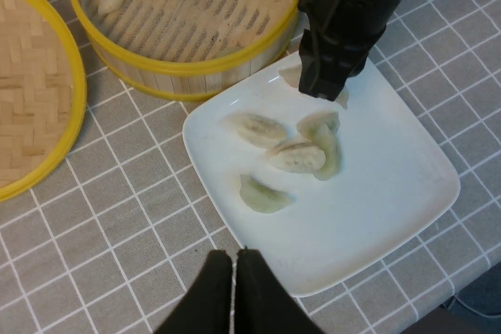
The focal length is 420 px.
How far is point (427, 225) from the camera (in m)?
0.43
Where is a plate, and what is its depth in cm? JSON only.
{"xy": [355, 215], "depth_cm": 44.7}
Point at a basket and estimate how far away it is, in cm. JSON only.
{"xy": [181, 47], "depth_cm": 47.3}
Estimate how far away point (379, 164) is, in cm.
46.3
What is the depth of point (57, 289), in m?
0.43
